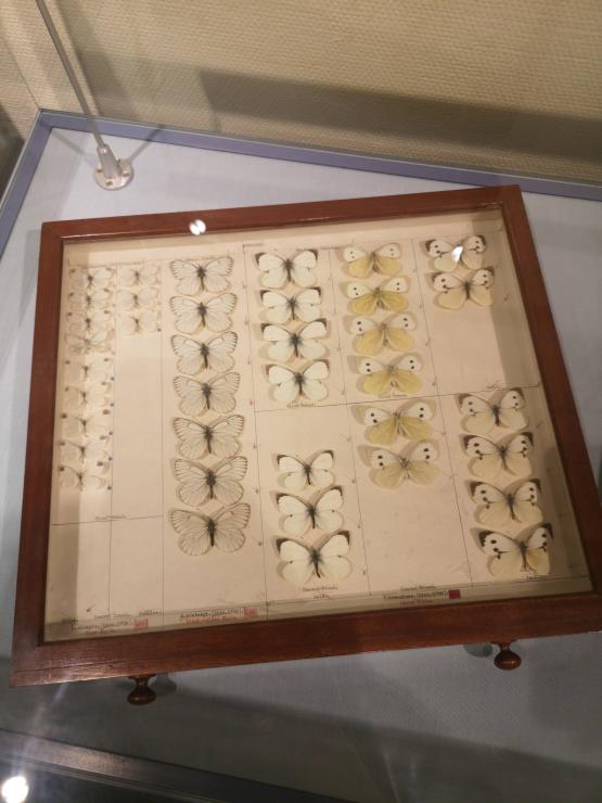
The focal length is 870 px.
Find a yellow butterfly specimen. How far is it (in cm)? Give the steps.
Pixel: (398, 423)
Opposite edges: (367, 425), (432, 417)
Size in pixels = √((432 - 367)² + (425 - 417)²) = 65 px
Real size ≈ 5.9 cm
Distance from the camera = focal length × real size / size in pixels = 870 × 5.9 / 65 = 79.0 cm
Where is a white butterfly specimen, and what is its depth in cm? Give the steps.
Pixel: (210, 530)
Opposite edges: (177, 532), (246, 524)
Size in pixels = √((246 - 177)² + (532 - 524)²) = 69 px
Real size ≈ 6.0 cm
Distance from the camera = focal length × real size / size in pixels = 870 × 6.0 / 69 = 75.7 cm
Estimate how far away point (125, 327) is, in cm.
82.1
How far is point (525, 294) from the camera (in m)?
0.789
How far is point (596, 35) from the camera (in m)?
0.805
